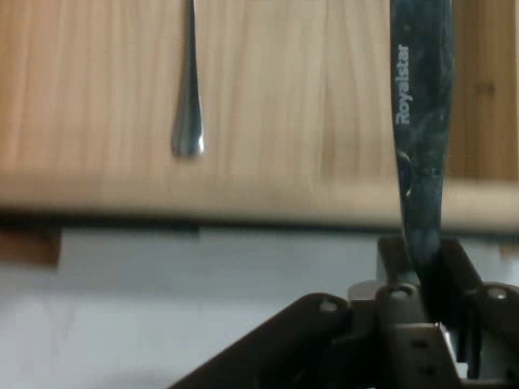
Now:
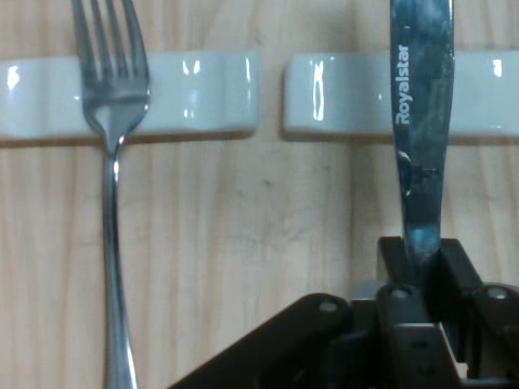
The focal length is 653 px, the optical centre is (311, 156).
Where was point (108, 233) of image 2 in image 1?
[185, 8]
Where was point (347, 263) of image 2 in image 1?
[324, 31]
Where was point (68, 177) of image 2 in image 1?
out of view
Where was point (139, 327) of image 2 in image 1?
[200, 61]
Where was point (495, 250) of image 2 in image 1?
hidden
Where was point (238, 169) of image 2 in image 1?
out of view
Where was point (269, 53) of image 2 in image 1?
out of view
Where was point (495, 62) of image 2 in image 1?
out of view
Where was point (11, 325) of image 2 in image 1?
[124, 58]
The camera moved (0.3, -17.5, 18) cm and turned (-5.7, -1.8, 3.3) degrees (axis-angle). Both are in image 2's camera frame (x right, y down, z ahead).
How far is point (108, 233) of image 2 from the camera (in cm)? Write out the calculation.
Match in image 1: (185, 8)
Lens distortion: small
Corrected for the turn = (185, 8) rotated by (5.7, 1.8, -3.3) degrees = (193, -54)
Parallax in y = -54 − 233 = -287 px
Pixels from centre = -54 − 156 = -210 px
Depth = (focal length × move down − pixels from centre × move ahead) / parallax = (653 × (-17.5) − (-210) × 18) / (-287) = (-11427.5 − (-3780)) / (-287) = -7647.5 / (-287) = 26.6 cm
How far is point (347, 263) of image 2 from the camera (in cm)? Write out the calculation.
Match in image 1: (324, 31)
Lens distortion: small
Corrected for the turn = (324, 31) rotated by (5.7, 1.8, -3.3) degrees = (336, -39)
Parallax in y = -39 − 263 = -302 px
Pixels from centre = -39 − 156 = -195 px
Depth = (focal length × move down − pixels from centre × move ahead) / parallax = (653 × (-17.5) − (-195) × 18) / (-302) = (-11427.5 − (-3510)) / (-302) = -7917.5 / (-302) = 26.2 cm
